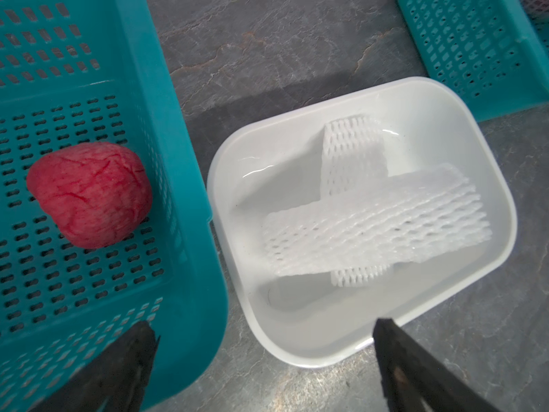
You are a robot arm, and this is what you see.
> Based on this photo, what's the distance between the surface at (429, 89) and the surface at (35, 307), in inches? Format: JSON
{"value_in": 14.9}
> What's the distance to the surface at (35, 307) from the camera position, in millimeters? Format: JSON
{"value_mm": 171}
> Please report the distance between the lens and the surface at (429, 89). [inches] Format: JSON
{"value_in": 8.7}
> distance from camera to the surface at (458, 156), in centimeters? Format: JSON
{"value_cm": 23.6}
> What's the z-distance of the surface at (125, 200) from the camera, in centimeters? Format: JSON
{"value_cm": 14.6}
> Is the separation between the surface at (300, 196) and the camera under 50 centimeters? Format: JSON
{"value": true}
